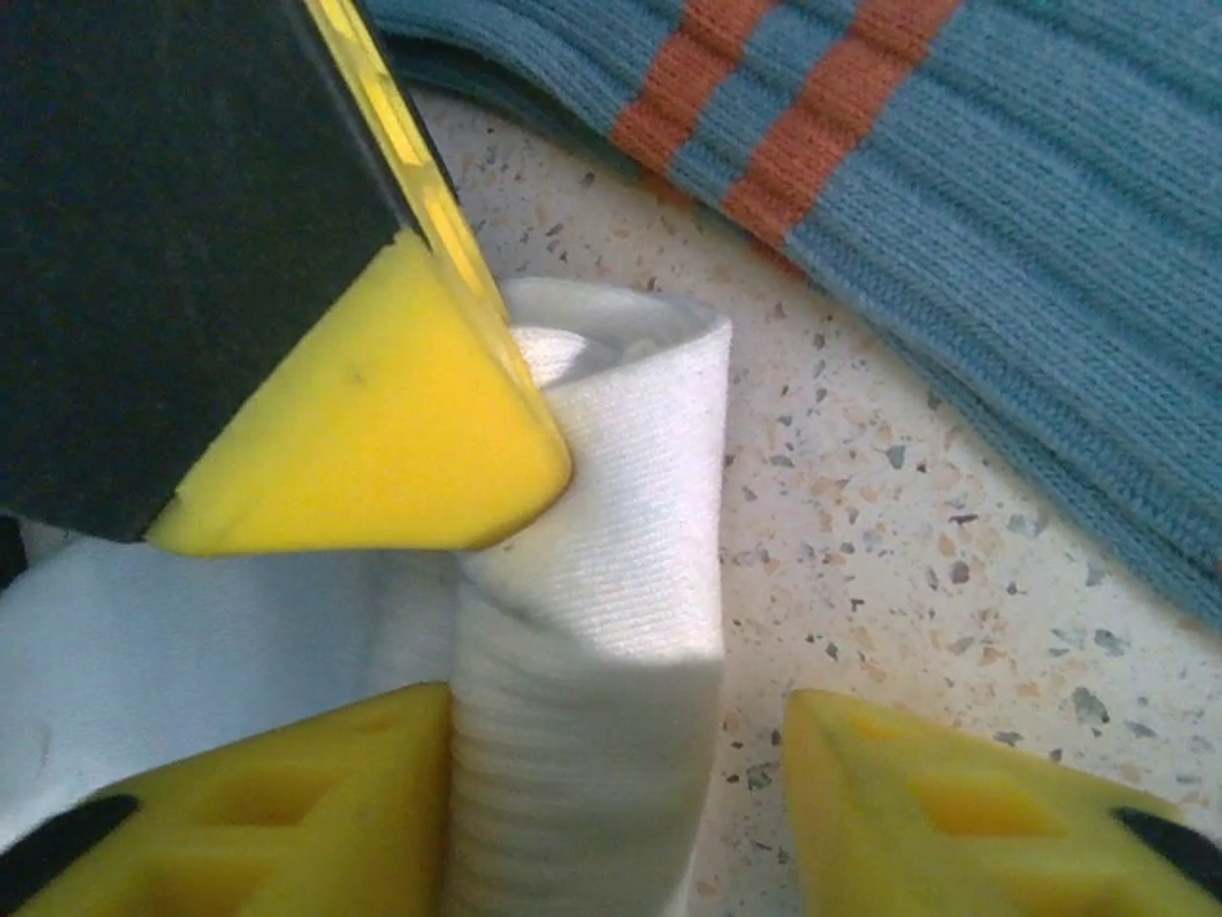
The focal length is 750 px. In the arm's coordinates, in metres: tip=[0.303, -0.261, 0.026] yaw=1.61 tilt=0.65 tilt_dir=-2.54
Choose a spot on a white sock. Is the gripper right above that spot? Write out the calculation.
White sock: at (594, 631)
Going straight down, the gripper lands at: (620, 730)
Offset right in the picture ~ 0.001 m
Offset up in the picture ~ 0.014 m
Picture right, in the arm's axes = (cos(yaw), sin(yaw)) = (cos(1.61), sin(1.61)) = (-0.039, 0.999)
Picture up, in the arm's axes = (-sin(yaw), cos(yaw)) = (-0.999, -0.039)
Move = offset right * picture right + offset up * picture up = 0.001 * (-0.039, 0.999) + 0.014 * (-0.999, -0.039) = (-0.014, 0.000) m
New position = tip + move = (0.303, -0.261) + (-0.014, 0.000) = (0.289, -0.261) m
Distance to move = sqrt((-0.014)**2 + 0.000**2) = 0.014 m
Lined up (within 0.02 m)? 0.014 < 0.02, so yes
